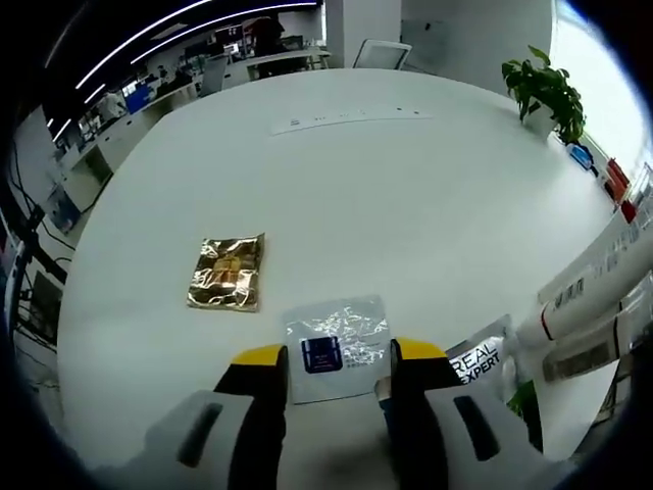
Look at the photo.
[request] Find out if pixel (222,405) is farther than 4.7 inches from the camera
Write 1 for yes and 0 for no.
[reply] 0
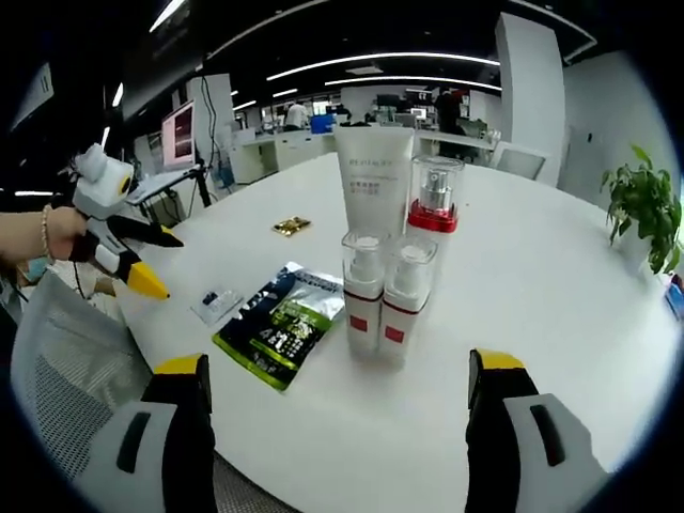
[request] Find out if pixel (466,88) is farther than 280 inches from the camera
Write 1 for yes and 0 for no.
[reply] 0
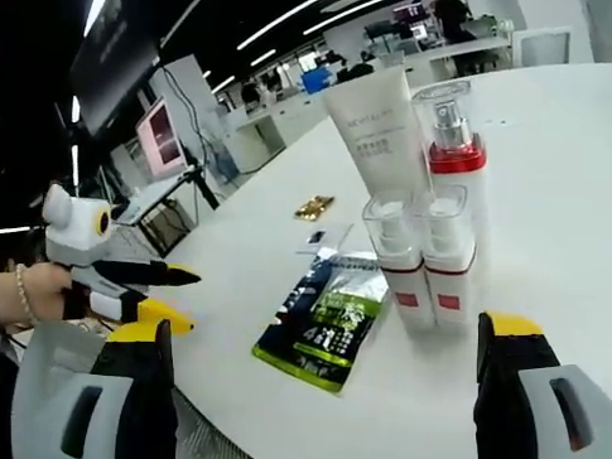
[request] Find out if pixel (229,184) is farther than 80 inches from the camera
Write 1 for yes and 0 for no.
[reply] 1
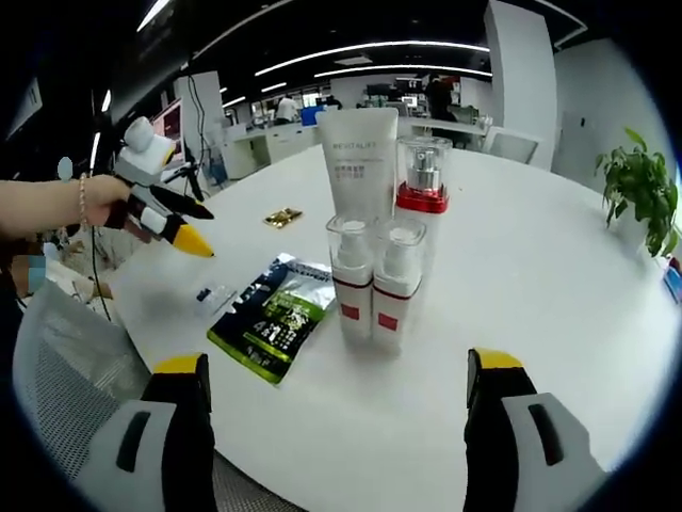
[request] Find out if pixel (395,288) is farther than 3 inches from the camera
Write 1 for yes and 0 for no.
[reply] 1
